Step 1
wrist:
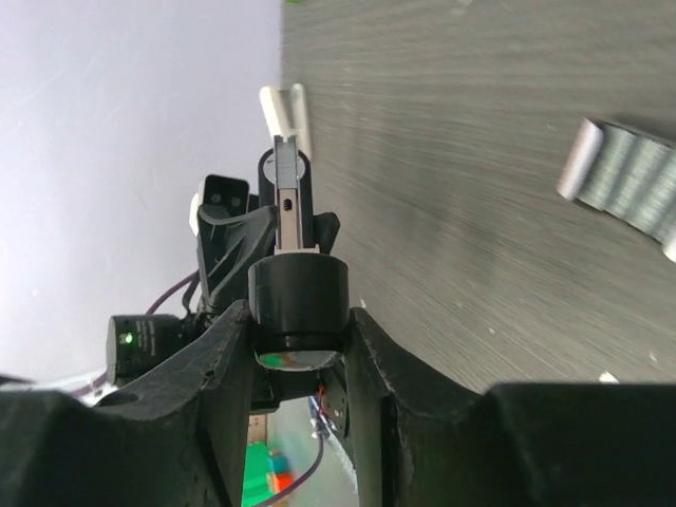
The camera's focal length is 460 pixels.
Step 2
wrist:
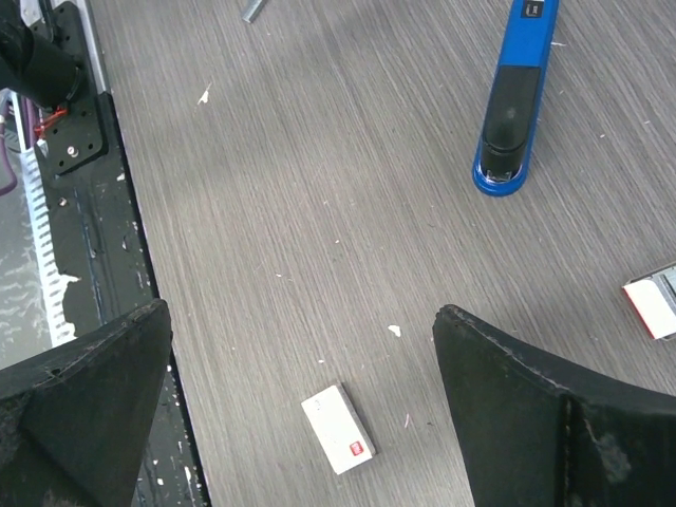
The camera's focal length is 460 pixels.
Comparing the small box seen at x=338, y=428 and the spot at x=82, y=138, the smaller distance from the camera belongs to the small box seen at x=338, y=428.
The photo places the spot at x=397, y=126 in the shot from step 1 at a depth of 0.391m.
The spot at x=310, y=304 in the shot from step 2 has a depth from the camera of 0.365m.
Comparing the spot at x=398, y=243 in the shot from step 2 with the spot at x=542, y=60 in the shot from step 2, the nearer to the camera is the spot at x=542, y=60 in the shot from step 2.
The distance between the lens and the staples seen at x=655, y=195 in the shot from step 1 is 0.194m.
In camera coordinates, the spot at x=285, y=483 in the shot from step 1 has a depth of 0.849m.
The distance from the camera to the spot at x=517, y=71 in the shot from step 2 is 0.296m.
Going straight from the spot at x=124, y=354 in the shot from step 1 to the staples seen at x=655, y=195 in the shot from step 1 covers 0.339m.
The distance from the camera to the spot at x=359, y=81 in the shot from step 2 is 0.384m.
